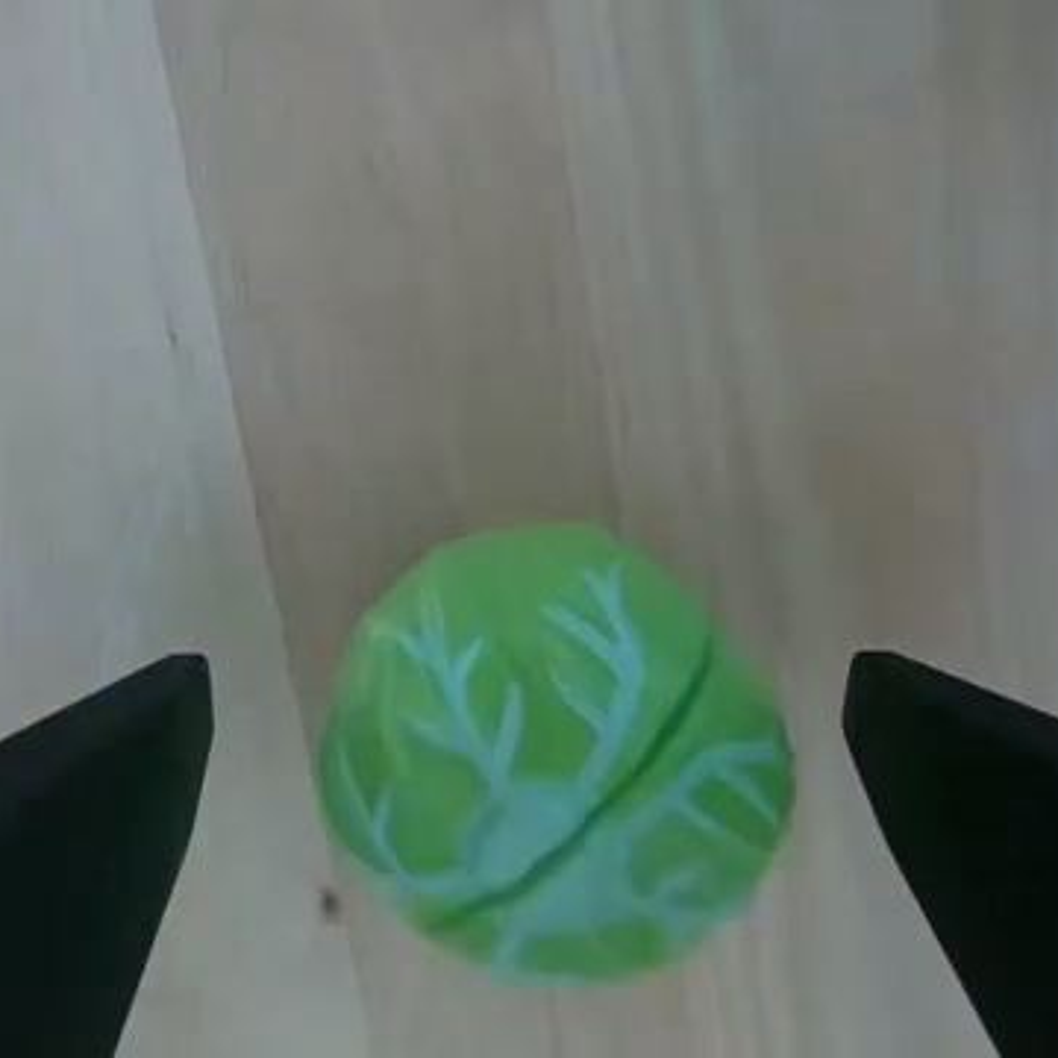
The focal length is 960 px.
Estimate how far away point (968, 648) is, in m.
0.128
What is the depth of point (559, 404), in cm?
12.4
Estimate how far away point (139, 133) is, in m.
0.119
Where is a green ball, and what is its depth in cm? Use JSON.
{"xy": [556, 774], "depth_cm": 9.0}
